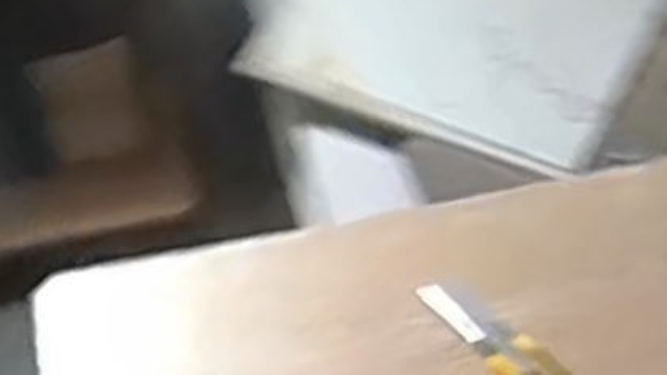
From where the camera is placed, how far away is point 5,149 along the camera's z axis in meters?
1.930

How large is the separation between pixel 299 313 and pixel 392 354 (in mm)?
67

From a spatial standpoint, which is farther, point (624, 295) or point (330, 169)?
point (330, 169)

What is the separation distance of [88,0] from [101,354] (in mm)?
1029

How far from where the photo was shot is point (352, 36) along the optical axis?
6.235ft

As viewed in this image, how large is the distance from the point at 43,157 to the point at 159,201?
187 millimetres

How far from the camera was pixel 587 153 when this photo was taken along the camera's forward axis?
5.106 ft

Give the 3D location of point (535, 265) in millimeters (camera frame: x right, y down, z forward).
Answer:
(134, 52, 843)

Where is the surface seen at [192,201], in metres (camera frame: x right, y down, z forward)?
(-0.216, 0.021, 1.941)

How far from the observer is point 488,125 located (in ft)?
5.333

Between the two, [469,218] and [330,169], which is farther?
[330,169]

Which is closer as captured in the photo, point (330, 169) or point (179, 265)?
point (179, 265)

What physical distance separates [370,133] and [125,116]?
1.465 ft

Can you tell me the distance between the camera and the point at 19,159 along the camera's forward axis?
6.363 ft

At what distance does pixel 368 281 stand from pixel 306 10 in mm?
1124

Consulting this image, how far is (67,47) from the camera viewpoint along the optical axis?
180.8 centimetres

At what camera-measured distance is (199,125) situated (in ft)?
6.177

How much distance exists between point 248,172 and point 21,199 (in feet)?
1.197

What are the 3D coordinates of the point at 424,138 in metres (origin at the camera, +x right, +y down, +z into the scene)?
(0.112, -0.059, 1.565)

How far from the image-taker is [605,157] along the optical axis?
1.541m

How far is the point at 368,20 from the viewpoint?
74.50 inches
